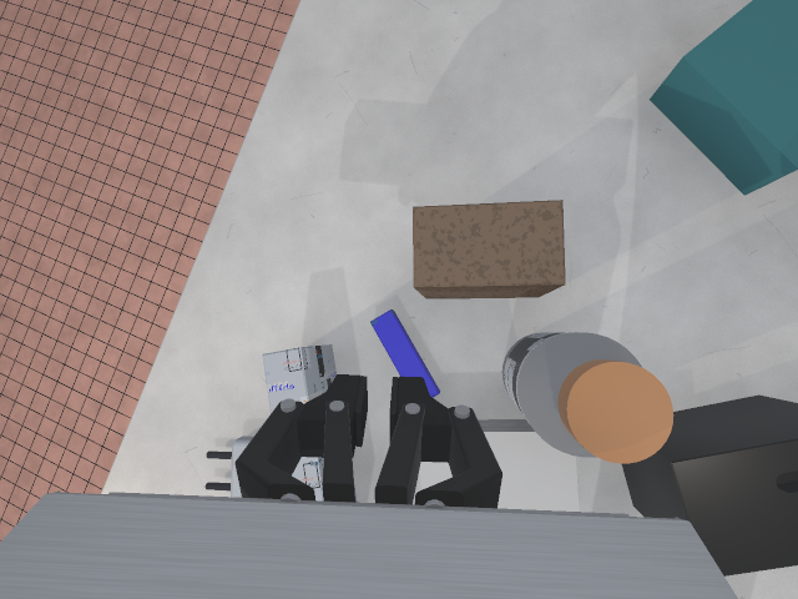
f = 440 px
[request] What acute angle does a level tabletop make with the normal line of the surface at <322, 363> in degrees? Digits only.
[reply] 0
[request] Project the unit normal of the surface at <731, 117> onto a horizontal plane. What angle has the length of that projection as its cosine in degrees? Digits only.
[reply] 0
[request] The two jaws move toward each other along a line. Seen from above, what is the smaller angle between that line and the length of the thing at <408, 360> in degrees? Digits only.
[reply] 58
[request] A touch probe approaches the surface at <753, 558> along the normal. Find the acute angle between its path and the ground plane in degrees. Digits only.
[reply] 90
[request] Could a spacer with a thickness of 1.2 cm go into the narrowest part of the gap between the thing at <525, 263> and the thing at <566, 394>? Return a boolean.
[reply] true
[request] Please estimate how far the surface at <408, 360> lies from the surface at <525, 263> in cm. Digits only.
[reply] 9.6
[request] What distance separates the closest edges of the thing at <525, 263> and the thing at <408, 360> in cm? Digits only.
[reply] 2.1
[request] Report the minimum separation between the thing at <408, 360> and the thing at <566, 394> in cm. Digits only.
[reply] 3.7
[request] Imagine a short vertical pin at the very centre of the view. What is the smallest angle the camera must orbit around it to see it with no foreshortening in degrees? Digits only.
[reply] 80
